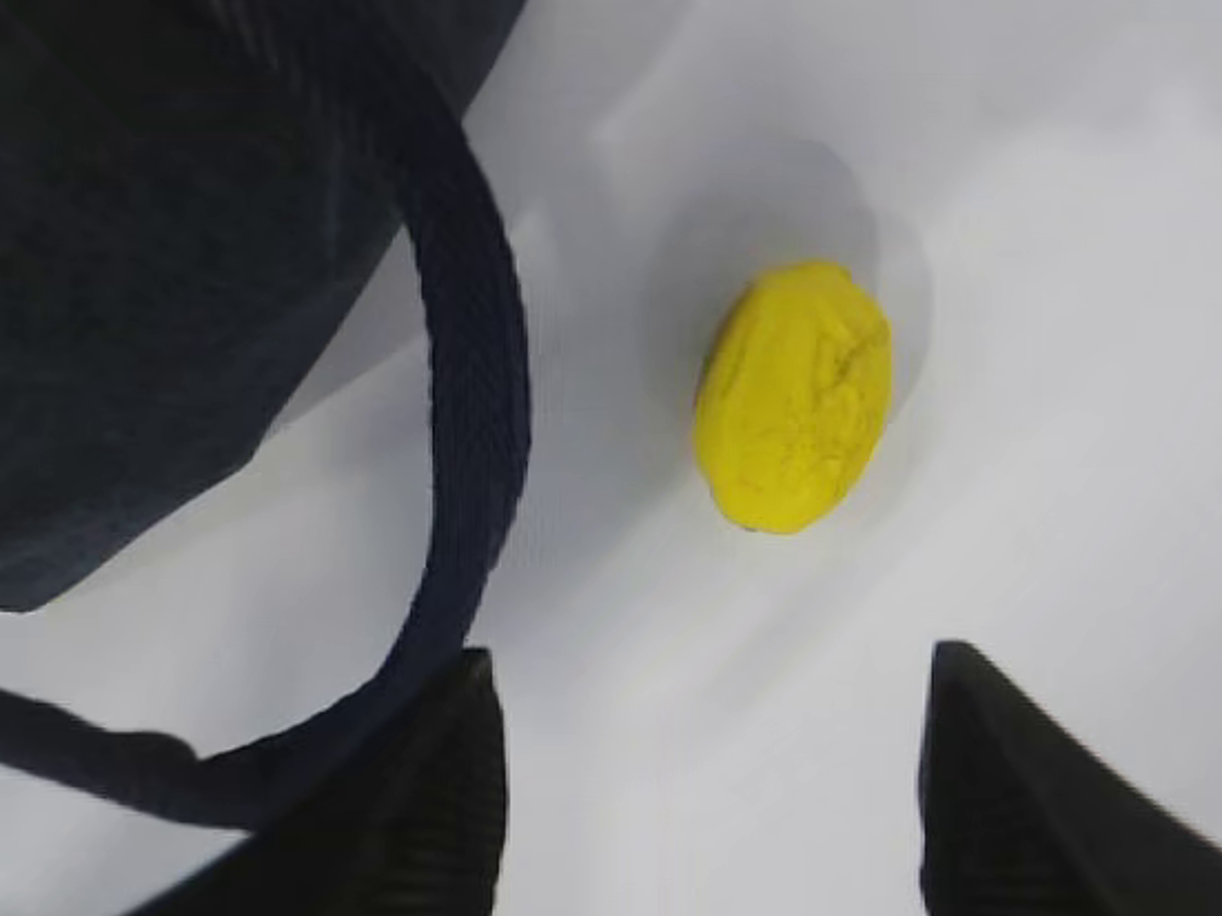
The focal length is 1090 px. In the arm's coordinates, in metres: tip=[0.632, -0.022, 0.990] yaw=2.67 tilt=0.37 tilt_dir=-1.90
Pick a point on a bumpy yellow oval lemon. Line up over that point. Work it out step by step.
Bumpy yellow oval lemon: pixel (795, 429)
Spot straight below the gripper: (728, 540)
Gap right in the picture ≈ 0.017 m
Gap up in the picture ≈ 0.032 m
Picture right, in the arm's axes = (cos(yaw), sin(yaw)) = (cos(2.67), sin(2.67)) = (-0.891, 0.454)
Picture up, in the arm's axes = (-sin(yaw), cos(yaw)) = (-0.454, -0.891)
Move = gap right * picture right + gap up * picture up = 0.017 * (-0.891, 0.454) + 0.032 * (-0.454, -0.891) = (-0.030, -0.021) m
Goal = tip + move = (0.632, -0.022) + (-0.030, -0.021) = (0.602, -0.043) m
Distance to move = sqrt((-0.030)^2 + (-0.021)^2) = 0.037 m
Lined up already (within 0.02 m)? 0.037 >= 0.02, so no
